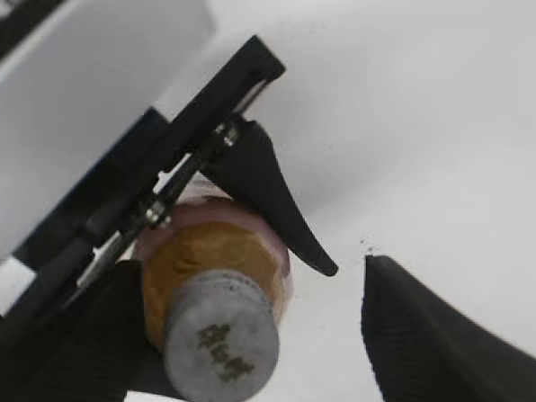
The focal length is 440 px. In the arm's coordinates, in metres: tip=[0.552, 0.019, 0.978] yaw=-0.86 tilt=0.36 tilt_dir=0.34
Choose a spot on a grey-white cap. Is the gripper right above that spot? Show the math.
Grey-white cap: pixel (221, 337)
Spot straight below the gripper: (256, 291)
Error right in the picture ≈ -0.012 m
Error up in the picture ≈ -0.004 m
Picture right, in the arm's axes = (cos(yaw), sin(yaw)) = (cos(-0.86), sin(-0.86)) = (0.652, -0.758)
Picture up, in the arm's axes = (-sin(yaw), cos(yaw)) = (0.758, 0.652)
Move = error right × picture right + error up × picture up = -0.012 × (0.652, -0.758) + (-0.004) × (0.758, 0.652) = (-0.011, 0.006) m
Goal = tip + move = (0.552, 0.019) + (-0.011, 0.006) = (0.541, 0.025) m
Length of the move = √((-0.011)² + 0.006²) = 0.013 m
Lined up (within 0.02 m)? 0.013 < 0.02, so yes
